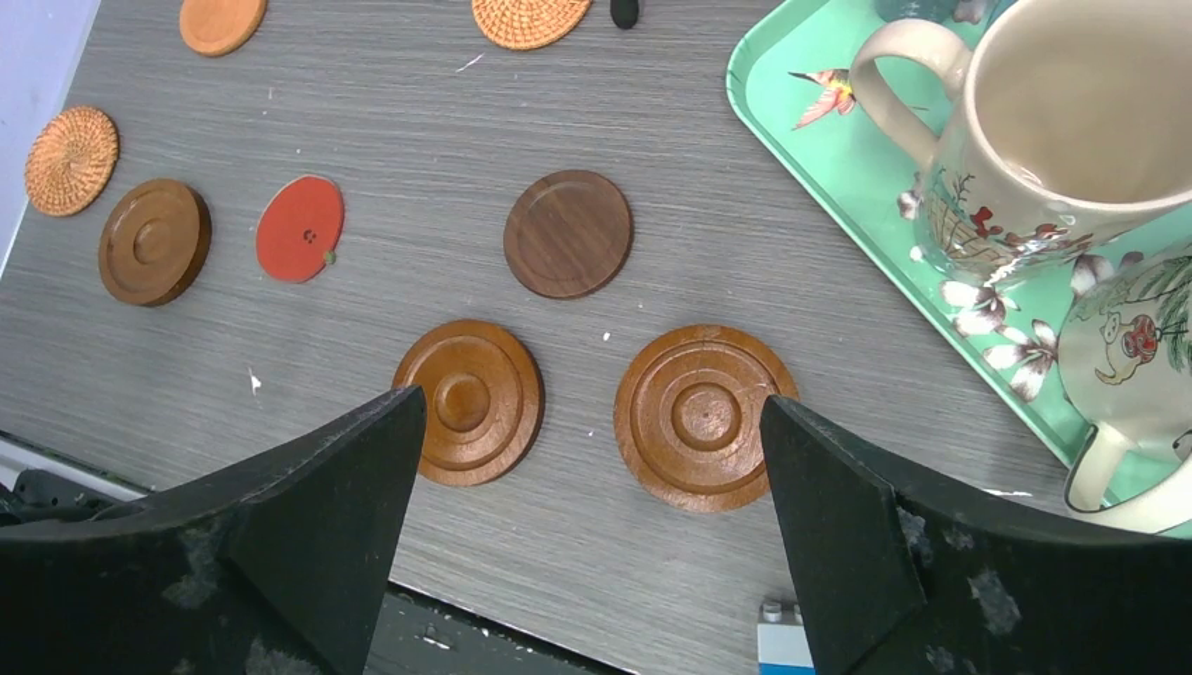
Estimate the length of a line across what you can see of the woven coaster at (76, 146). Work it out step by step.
True size ~ 10.5 cm
Edges: (45, 212), (97, 109)
Apparent size = sqrt((97 - 45)**2 + (212 - 109)**2) = 115 px
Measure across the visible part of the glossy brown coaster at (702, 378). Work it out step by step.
True size ~ 10.8 cm
Edges: (673, 504), (727, 328)
Apparent size = sqrt((727 - 673)**2 + (504 - 328)**2) = 184 px
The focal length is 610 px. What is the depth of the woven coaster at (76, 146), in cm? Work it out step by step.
Distance = focal length * true size / apparent size = 610 * 10.5 / 115 = 55.7 cm
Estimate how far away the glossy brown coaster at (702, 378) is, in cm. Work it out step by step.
Distance = focal length * true size / apparent size = 610 * 10.8 / 184 = 35.8 cm
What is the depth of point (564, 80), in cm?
43.3
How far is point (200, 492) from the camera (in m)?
0.083
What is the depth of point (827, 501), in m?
0.108
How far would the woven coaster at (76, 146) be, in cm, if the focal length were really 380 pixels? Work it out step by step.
Distance = focal length * true size / apparent size = 380 * 10.5 / 115 = 34.7 cm
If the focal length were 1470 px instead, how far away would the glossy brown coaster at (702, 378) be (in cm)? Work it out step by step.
Distance = focal length * true size / apparent size = 1470 * 10.8 / 184 = 86.3 cm
